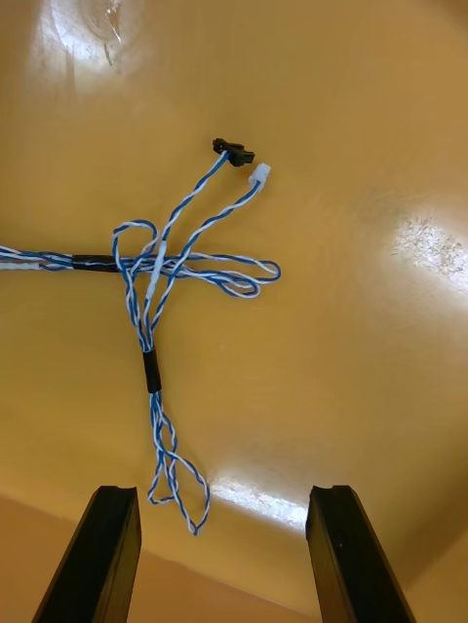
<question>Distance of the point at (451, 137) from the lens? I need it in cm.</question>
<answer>Approximately 13.7cm.</answer>
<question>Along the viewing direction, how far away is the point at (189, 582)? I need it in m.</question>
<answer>It's 0.199m away.</answer>
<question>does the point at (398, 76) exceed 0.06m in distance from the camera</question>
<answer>Yep.</answer>
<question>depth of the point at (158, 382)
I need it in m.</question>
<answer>Roughly 0.163m from the viewpoint.</answer>
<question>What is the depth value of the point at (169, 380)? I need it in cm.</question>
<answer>Estimated at 16.7cm.</answer>
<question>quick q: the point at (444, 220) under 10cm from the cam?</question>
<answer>Nope.</answer>
